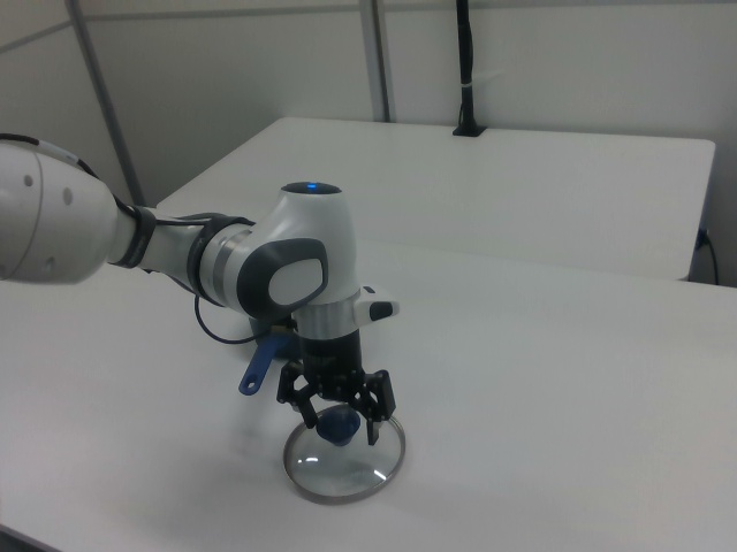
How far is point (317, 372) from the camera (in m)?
0.852
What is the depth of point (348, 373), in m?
0.869
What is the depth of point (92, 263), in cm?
59.6
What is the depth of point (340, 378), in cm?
87.8
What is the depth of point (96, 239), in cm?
58.4
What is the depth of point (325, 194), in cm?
76.6
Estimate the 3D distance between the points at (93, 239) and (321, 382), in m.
0.384
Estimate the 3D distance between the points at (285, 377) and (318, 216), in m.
0.252
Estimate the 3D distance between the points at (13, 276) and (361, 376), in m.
0.435
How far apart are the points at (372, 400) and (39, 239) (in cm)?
47.6
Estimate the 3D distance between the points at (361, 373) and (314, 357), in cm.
7.1
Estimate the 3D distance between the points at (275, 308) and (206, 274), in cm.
8.6
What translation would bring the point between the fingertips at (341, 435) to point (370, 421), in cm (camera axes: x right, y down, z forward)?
3.8, -2.8, -4.5
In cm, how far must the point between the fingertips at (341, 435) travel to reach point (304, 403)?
6.8
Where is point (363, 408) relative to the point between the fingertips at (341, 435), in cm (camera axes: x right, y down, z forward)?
2.9, -4.5, -4.9
